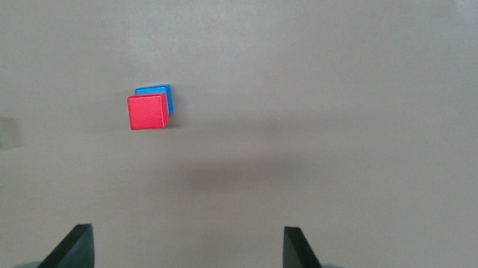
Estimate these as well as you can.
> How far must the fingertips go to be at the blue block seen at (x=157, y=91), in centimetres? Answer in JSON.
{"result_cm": 36.9}
